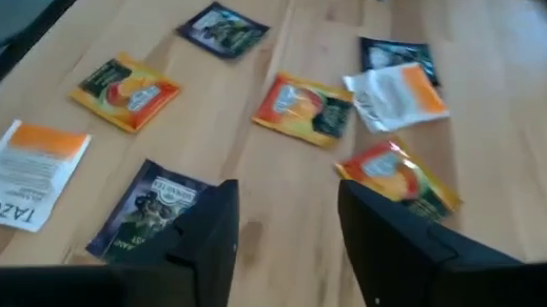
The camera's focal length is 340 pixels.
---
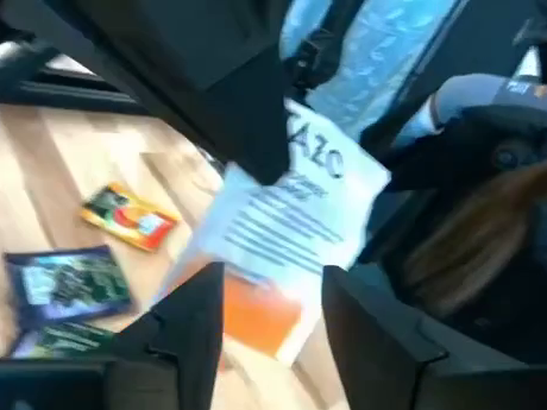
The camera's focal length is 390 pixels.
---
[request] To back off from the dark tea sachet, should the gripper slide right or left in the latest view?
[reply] right
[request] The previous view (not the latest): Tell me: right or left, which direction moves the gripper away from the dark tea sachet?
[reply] right
